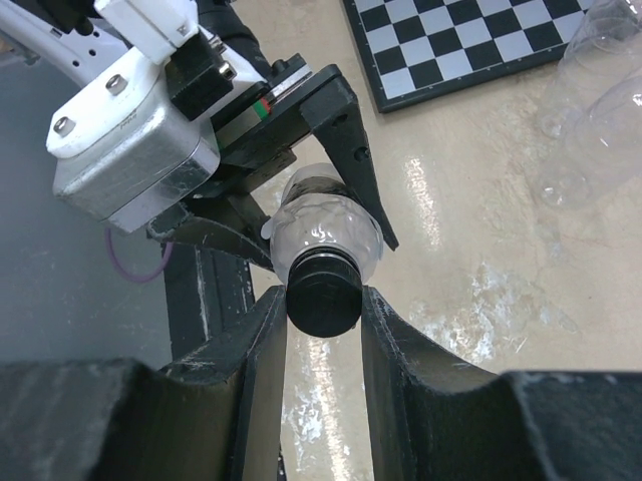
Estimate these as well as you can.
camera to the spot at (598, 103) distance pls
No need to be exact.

31 cm

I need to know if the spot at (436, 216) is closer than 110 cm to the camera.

Yes

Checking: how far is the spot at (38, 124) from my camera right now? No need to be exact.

60 cm

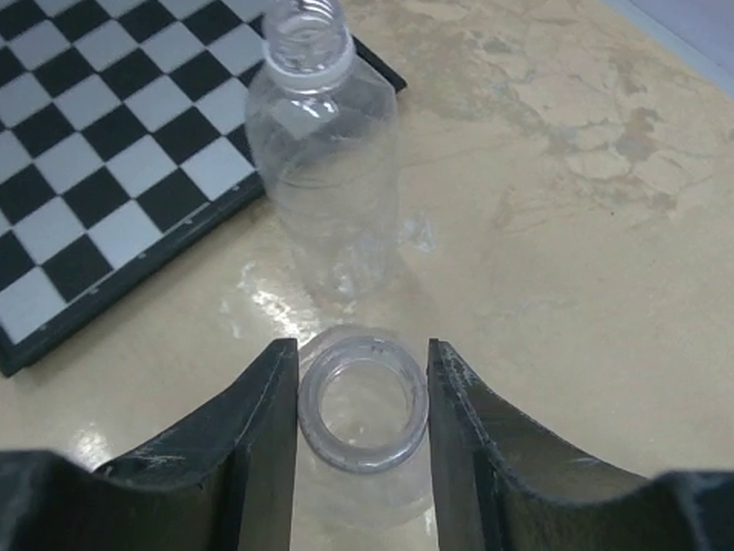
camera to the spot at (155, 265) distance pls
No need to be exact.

37 cm

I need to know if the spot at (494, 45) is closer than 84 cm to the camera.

Yes

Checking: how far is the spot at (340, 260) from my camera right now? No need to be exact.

32 cm

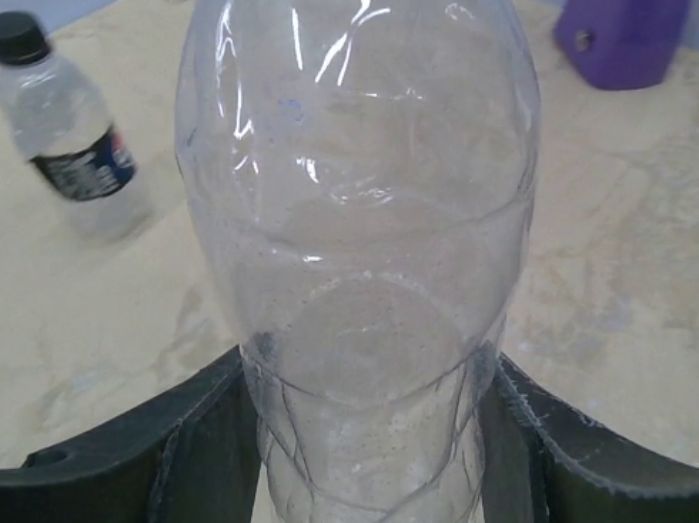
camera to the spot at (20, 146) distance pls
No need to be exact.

36 cm

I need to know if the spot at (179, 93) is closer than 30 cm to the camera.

No

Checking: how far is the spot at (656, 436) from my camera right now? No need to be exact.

31 cm

